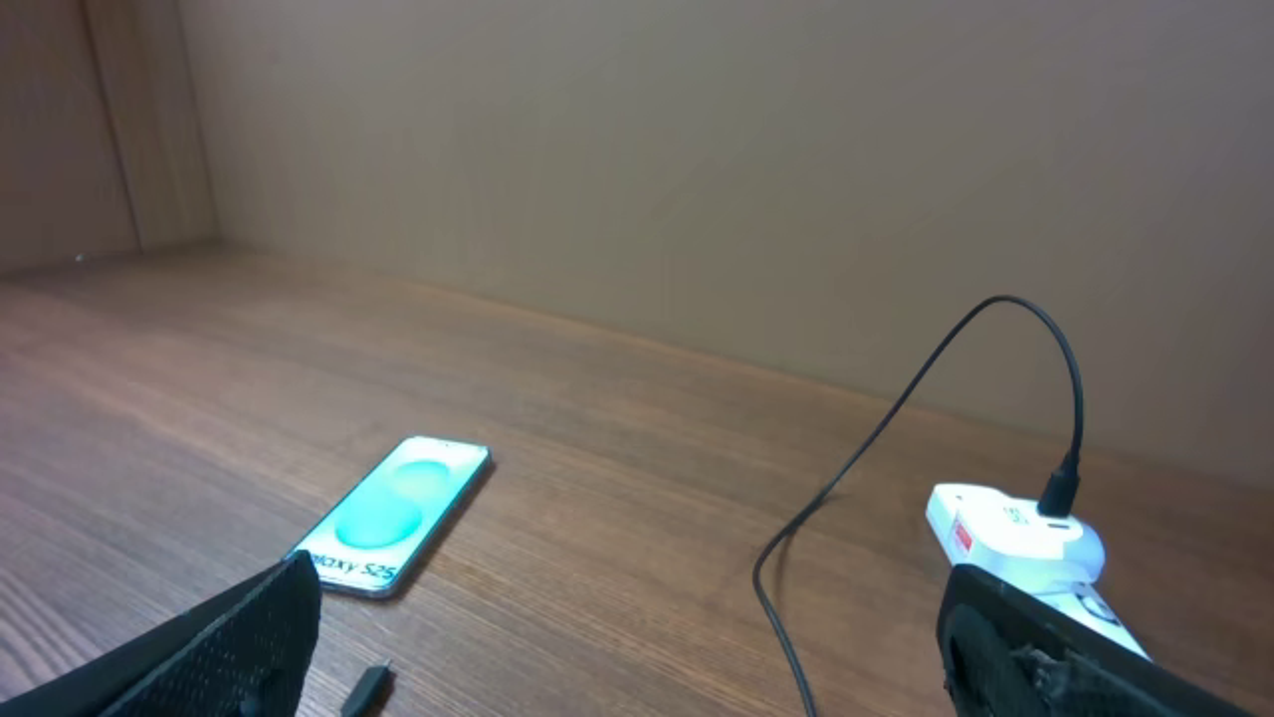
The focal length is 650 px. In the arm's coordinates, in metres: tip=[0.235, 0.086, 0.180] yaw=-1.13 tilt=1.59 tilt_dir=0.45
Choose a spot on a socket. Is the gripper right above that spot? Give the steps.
Socket: at (1026, 558)
Going straight down, the gripper lands: below the picture
Offset right in the picture ~ 0.210 m
Offset up in the picture ~ 0.188 m
Picture right, in the arm's axes = (cos(yaw), sin(yaw)) = (cos(-1.13), sin(-1.13)) = (0.427, -0.904)
Picture up, in the arm's axes = (-sin(yaw), cos(yaw)) = (0.904, 0.427)
Move = offset right * picture right + offset up * picture up = 0.210 * (0.427, -0.904) + 0.188 * (0.904, 0.427) = (0.260, -0.110) m
Goal = tip + move = (0.235, 0.086) + (0.260, -0.110) = (0.495, -0.024) m
Length of the move = sqrt(0.260**2 + (-0.110)**2) = 0.282 m
Lined up (within 0.02 m)? 0.282 >= 0.02, so no
